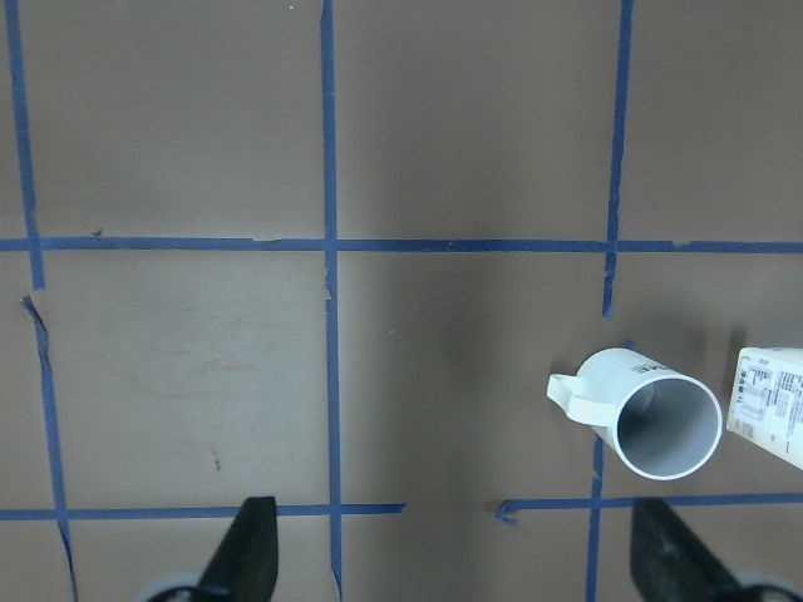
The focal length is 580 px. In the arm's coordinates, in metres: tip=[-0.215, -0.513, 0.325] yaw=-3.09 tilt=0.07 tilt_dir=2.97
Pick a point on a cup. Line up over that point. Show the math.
Cup: pixel (654, 413)
Going straight down, the gripper lands at: (396, 320)
Error right in the picture ≈ 0.224 m
Error up in the picture ≈ -0.089 m
Picture right, in the arm's axes = (cos(yaw), sin(yaw)) = (cos(-3.09), sin(-3.09)) = (-0.999, -0.052)
Picture up, in the arm's axes = (-sin(yaw), cos(yaw)) = (0.052, -0.999)
Move = error right · picture right + error up · picture up = 0.224 · (-0.999, -0.052) + (-0.089) · (0.052, -0.999) = (-0.228, 0.077) m
Target = tip + move = (-0.215, -0.513) + (-0.228, 0.077) = (-0.443, -0.436) m
Length of the move = √((-0.228)² + 0.077²) = 0.241 m
Lined up to begin with (within 0.02 m)? 0.241 ≥ 0.02, so no
